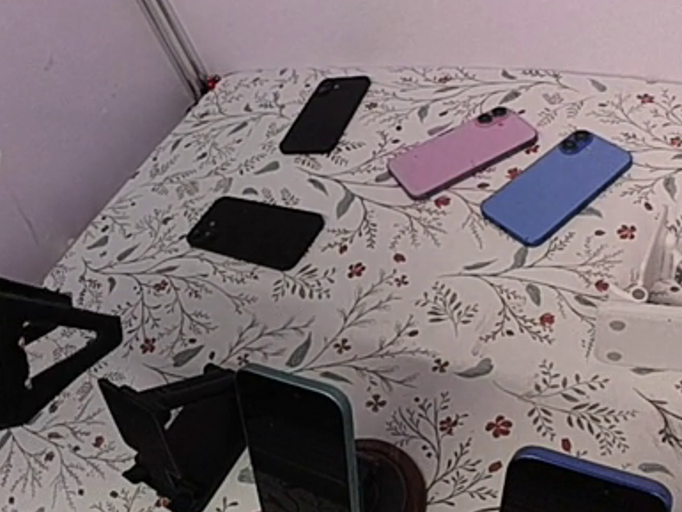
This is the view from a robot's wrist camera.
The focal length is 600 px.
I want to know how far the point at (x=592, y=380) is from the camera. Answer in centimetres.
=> 38.9
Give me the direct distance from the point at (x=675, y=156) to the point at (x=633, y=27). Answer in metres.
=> 0.154
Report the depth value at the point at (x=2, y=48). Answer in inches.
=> 25.5
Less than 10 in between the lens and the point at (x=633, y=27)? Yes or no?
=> no
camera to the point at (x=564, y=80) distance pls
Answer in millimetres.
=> 624
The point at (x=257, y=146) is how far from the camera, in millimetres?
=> 720
